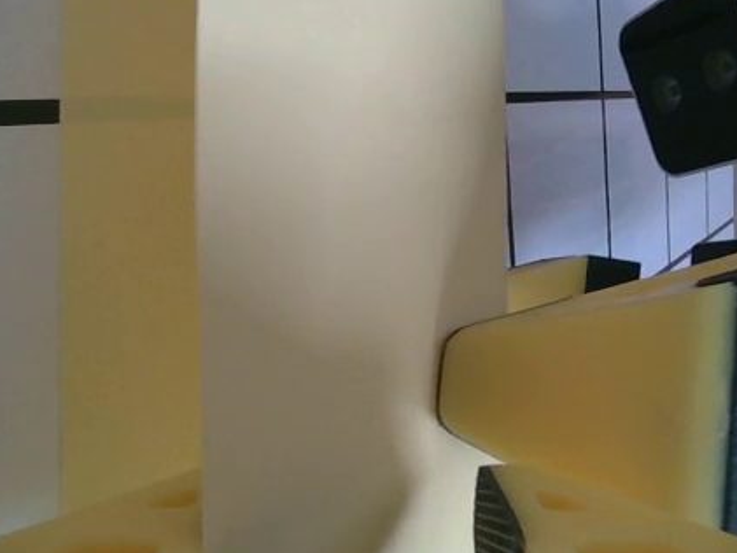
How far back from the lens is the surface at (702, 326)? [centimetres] 8.6 centimetres
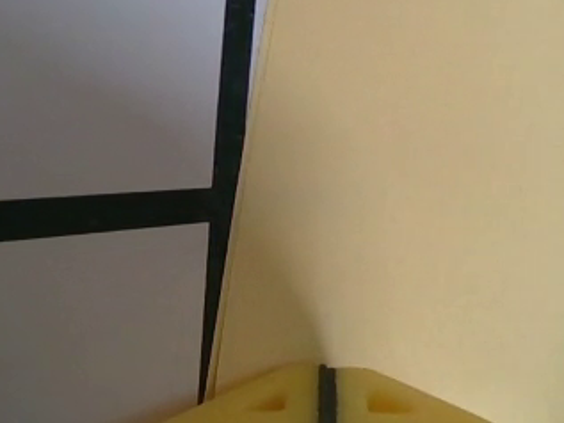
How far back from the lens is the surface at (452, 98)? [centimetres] 10.0 centimetres
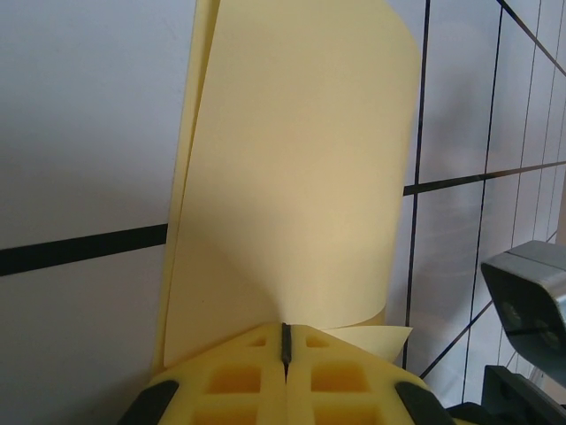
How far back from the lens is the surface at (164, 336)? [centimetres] 7.3 centimetres
